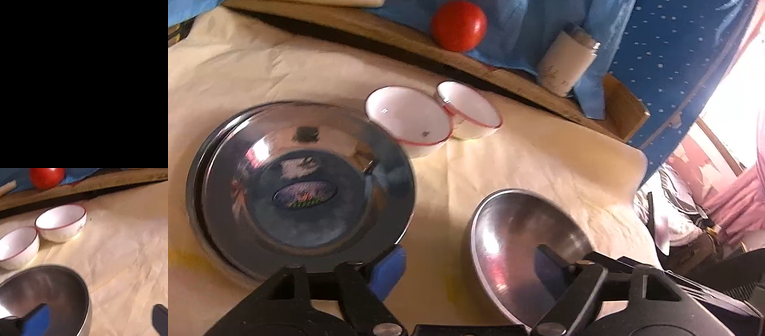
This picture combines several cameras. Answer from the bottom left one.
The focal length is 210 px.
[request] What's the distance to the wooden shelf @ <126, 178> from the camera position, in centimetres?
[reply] The estimated depth of the wooden shelf @ <126, 178> from the camera is 32.4 centimetres.
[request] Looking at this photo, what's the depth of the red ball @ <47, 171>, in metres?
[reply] The estimated depth of the red ball @ <47, 171> from the camera is 0.360 metres.
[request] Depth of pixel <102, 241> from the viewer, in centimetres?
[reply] The z-distance from the camera to pixel <102, 241> is 31.5 centimetres.
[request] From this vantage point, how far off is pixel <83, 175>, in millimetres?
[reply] In this image, the depth of pixel <83, 175> is roughly 380 millimetres.
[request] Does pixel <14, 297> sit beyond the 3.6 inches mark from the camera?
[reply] Yes
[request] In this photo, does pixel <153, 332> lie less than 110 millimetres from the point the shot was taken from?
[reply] No
